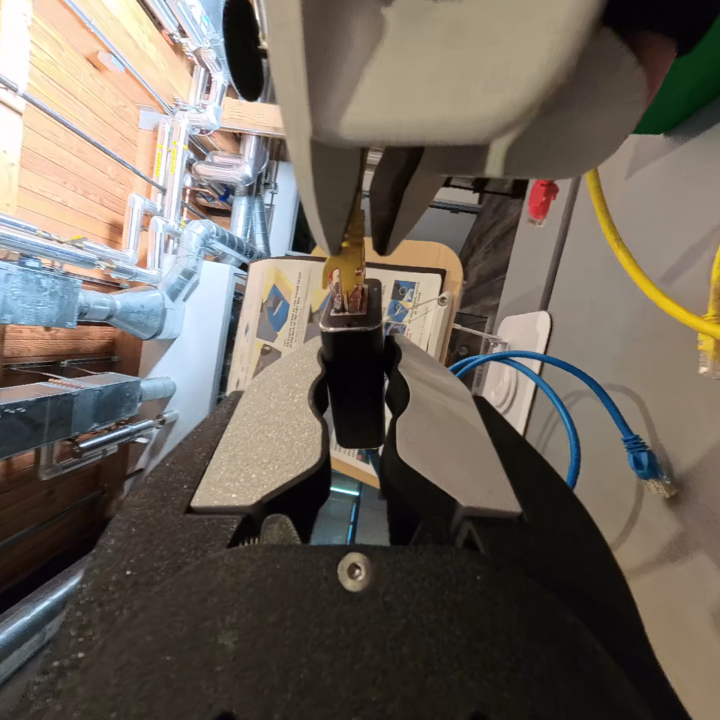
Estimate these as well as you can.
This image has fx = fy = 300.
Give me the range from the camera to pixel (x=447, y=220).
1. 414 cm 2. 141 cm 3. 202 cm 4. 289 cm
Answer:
1. 414 cm
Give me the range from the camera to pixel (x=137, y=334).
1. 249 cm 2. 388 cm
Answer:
1. 249 cm
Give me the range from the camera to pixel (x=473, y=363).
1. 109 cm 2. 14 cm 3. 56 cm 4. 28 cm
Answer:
4. 28 cm
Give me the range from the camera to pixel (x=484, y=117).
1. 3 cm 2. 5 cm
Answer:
2. 5 cm
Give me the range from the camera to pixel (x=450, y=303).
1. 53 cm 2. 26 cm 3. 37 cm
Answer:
3. 37 cm
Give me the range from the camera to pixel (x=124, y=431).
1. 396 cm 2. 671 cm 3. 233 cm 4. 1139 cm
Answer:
3. 233 cm
